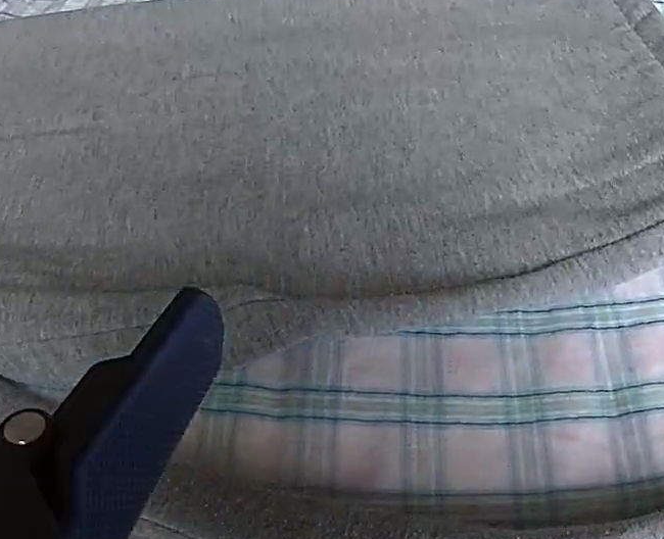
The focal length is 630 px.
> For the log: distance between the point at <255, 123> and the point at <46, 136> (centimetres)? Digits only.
11.2
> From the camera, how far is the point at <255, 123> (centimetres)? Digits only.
29.1
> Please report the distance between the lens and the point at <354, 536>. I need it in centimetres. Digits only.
15.9
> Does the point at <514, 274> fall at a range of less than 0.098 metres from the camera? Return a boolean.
False
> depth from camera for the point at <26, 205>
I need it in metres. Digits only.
0.266
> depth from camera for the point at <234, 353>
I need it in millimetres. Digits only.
215
